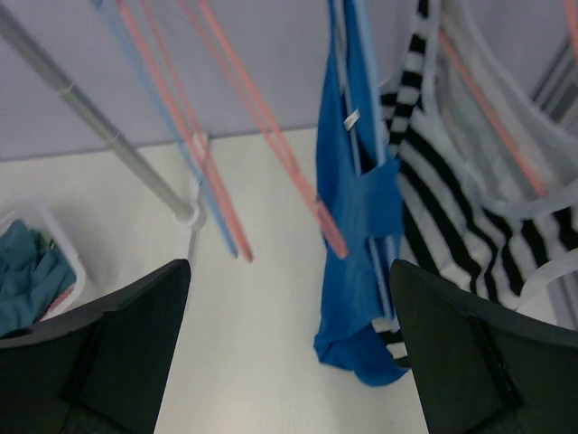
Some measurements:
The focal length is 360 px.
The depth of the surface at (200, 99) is 64.3 cm.
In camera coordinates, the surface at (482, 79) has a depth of 30.5 cm.
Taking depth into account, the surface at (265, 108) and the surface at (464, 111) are 38.9 cm apart.
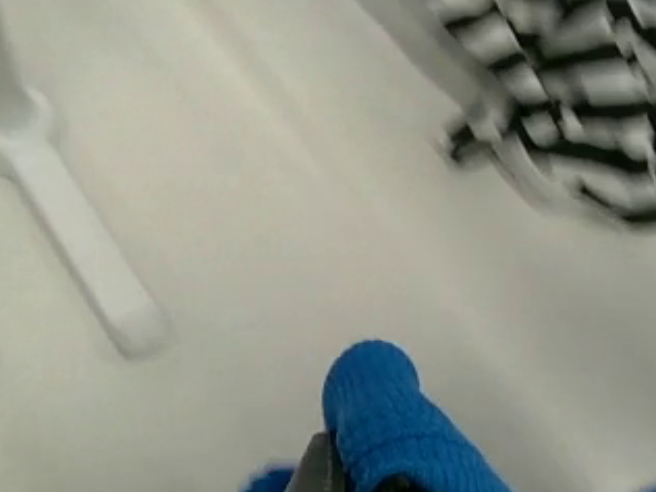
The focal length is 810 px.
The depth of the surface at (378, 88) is 63.1 cm.
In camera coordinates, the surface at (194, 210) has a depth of 55.7 cm.
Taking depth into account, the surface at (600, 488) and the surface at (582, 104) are 26.6 cm apart.
